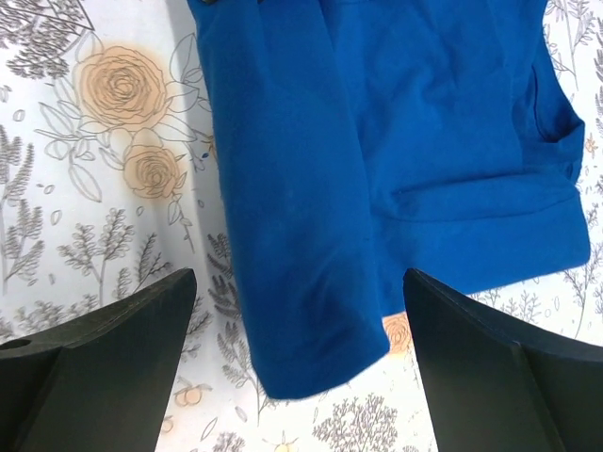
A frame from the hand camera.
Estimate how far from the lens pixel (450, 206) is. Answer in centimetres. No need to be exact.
approximately 23 centimetres
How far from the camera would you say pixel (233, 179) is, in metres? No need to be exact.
approximately 0.14 metres
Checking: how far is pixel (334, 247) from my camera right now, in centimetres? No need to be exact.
approximately 15 centimetres
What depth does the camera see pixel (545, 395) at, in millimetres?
approximately 63 millimetres
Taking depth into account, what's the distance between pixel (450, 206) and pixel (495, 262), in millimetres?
approximately 51 millimetres
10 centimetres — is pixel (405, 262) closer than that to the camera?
nope
